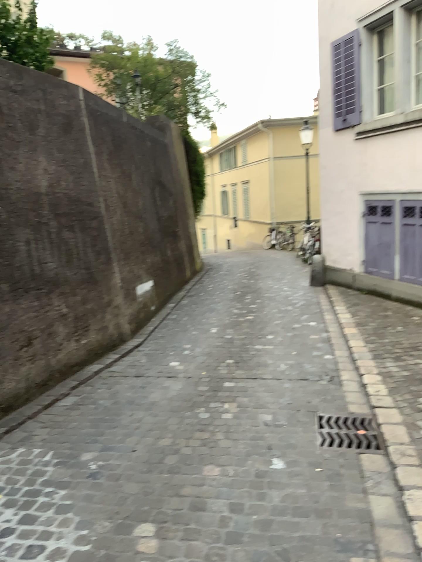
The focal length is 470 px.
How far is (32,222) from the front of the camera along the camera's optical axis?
3934 mm

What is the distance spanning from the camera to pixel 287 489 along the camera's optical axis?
2424 millimetres

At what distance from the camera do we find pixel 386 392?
11.6 ft

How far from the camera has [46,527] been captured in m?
2.21

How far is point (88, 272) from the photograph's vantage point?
4.69 m

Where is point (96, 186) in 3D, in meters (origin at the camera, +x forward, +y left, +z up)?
(4.98, 1.22, 0.98)

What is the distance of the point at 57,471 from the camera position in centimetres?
267

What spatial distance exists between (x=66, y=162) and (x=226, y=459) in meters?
3.14

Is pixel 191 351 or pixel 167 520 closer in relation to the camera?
pixel 167 520

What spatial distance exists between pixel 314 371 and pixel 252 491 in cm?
186

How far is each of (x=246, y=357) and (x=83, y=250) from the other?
75.2 inches

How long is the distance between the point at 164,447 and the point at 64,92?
3412 mm

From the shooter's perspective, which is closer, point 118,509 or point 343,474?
point 118,509

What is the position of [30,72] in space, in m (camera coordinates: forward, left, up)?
(4.01, 1.54, 1.76)

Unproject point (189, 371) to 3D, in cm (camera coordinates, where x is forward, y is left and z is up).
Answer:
(426, 21, -83)

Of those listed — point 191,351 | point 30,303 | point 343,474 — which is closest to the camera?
point 343,474

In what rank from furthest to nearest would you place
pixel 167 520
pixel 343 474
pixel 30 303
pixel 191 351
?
pixel 191 351 > pixel 30 303 > pixel 343 474 > pixel 167 520

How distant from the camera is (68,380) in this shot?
4090mm

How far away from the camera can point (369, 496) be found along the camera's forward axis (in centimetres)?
235

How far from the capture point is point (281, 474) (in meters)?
2.56

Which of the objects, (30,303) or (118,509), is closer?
(118,509)

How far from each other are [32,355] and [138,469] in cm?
157

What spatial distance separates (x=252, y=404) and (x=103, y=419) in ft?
3.57
